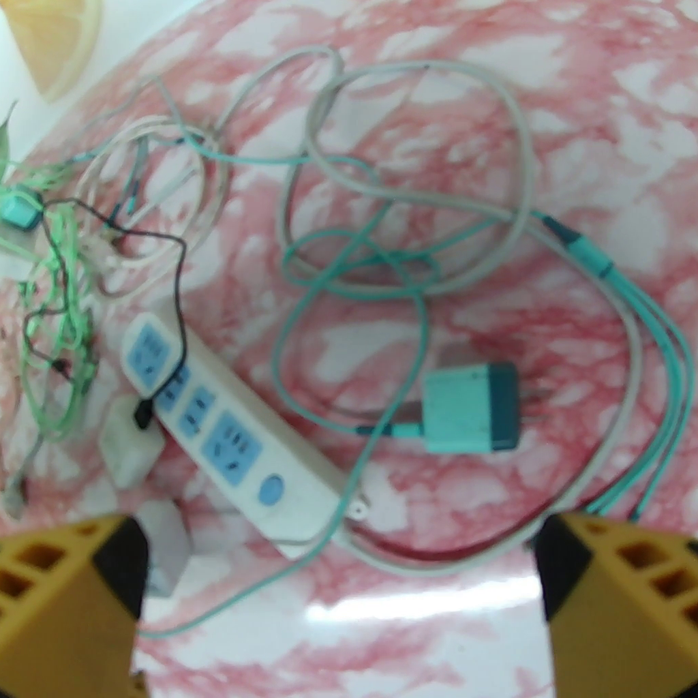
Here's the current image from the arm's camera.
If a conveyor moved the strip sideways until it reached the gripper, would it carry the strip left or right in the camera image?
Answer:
Right
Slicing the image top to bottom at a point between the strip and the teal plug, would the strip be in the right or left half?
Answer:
Left
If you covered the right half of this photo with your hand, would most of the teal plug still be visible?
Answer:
No
